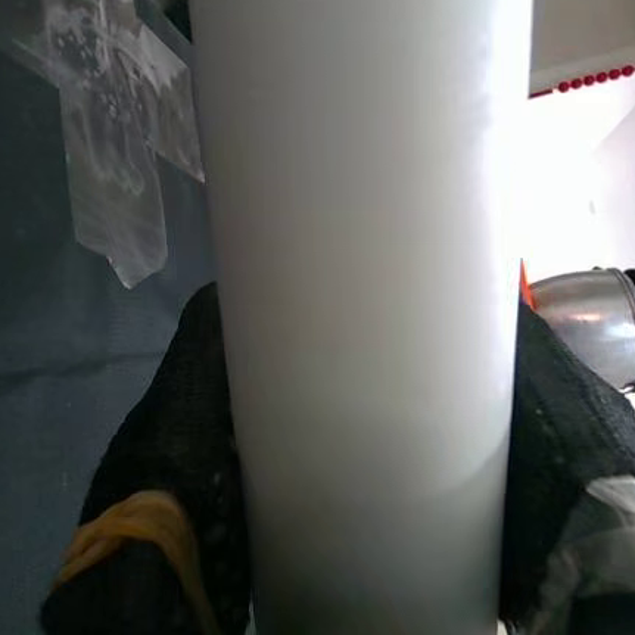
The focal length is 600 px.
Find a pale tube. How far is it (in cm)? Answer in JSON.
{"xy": [358, 71], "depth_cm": 5.1}
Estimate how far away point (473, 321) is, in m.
0.056
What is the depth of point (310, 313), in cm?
5.4
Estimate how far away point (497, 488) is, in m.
0.060
